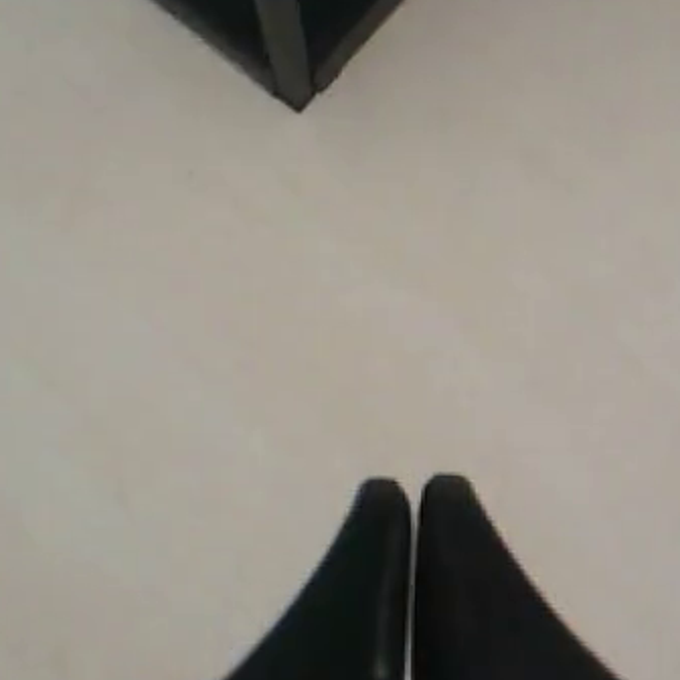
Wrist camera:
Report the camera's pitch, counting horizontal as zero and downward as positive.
79 deg
